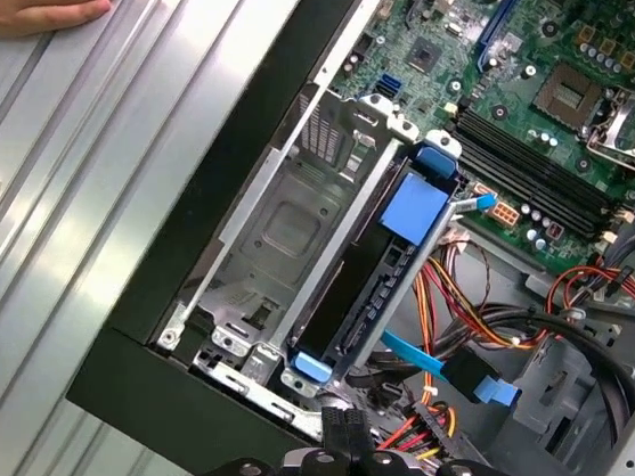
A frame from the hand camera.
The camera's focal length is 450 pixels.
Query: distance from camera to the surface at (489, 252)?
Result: 34.8 cm.
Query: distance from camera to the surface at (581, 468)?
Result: 24.8 cm.
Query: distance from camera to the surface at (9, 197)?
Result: 35.0 cm.
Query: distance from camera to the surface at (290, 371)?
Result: 19.4 cm.
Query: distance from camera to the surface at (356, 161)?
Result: 29.9 cm.
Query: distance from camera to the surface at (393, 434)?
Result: 17.9 cm.
